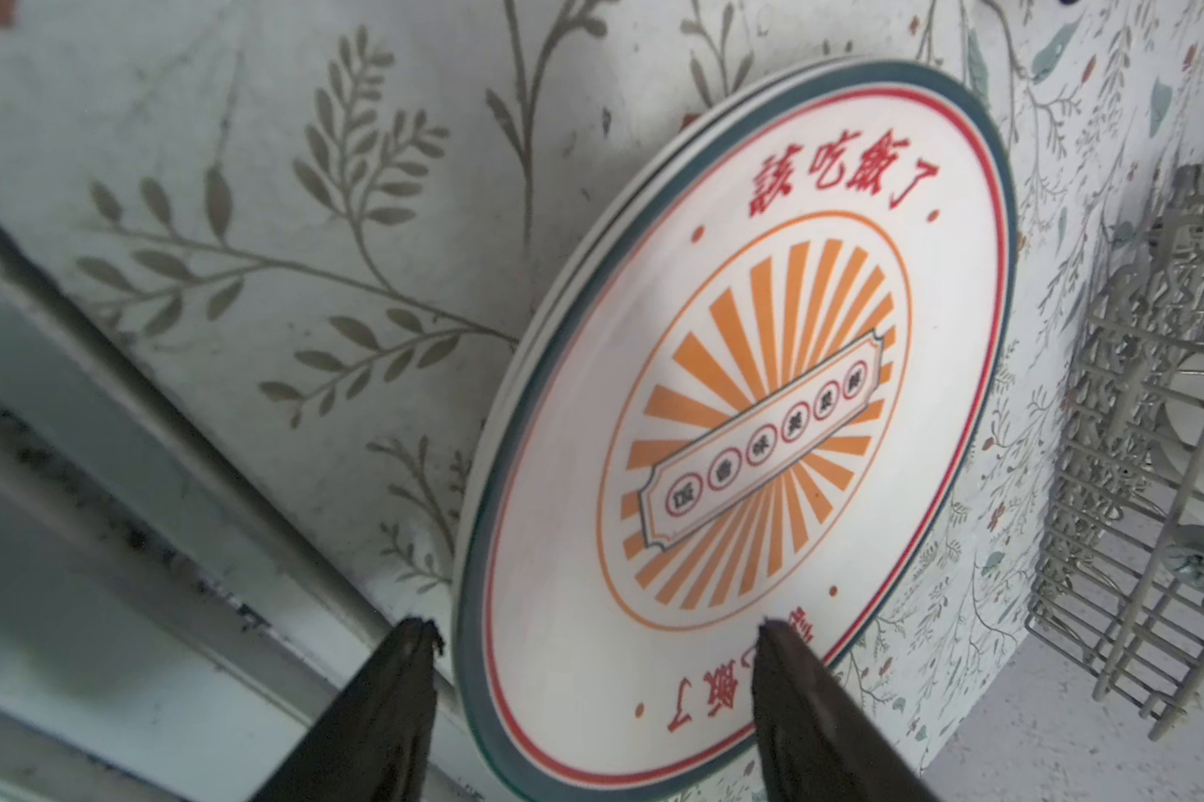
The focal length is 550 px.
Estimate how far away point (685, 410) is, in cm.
12.2
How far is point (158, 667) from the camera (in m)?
0.091
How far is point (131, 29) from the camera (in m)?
0.065
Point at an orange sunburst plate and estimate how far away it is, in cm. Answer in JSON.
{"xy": [751, 405], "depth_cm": 13.5}
